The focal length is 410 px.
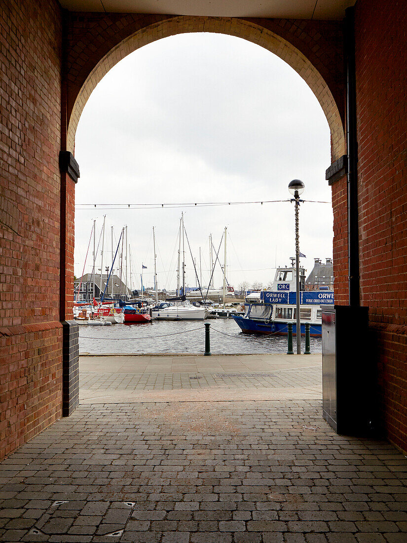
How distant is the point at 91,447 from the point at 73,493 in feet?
3.11

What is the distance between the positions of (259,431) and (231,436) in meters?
0.34

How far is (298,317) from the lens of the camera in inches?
498

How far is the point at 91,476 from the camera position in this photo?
3348 millimetres

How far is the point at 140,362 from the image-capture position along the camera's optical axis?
10.7 metres

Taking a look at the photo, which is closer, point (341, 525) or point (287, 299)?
point (341, 525)

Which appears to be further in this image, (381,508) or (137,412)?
(137,412)

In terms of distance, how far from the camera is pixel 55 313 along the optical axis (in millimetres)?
5035

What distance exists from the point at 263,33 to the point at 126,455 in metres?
5.73

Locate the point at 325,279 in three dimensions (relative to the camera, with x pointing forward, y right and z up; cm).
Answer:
(7444, 2234, -140)

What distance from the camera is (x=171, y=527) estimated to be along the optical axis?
2.61 meters

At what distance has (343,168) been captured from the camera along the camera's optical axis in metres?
5.34

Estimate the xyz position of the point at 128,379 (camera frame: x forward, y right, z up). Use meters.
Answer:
(8.20, -1.51, -2.18)

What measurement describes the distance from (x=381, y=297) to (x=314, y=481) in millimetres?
2083

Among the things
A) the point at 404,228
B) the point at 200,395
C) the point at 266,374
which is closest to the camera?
the point at 404,228

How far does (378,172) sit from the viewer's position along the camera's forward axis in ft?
14.7

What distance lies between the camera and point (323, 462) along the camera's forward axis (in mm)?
3627

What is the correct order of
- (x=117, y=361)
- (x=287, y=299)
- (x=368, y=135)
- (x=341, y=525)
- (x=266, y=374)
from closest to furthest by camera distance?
(x=341, y=525)
(x=368, y=135)
(x=266, y=374)
(x=117, y=361)
(x=287, y=299)

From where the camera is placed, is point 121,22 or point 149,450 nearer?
point 149,450

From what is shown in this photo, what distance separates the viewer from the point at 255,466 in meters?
3.53

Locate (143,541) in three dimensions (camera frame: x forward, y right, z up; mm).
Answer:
(2457, -364, -1634)

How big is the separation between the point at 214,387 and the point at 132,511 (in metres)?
4.59

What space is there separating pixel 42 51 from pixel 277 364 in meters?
8.34
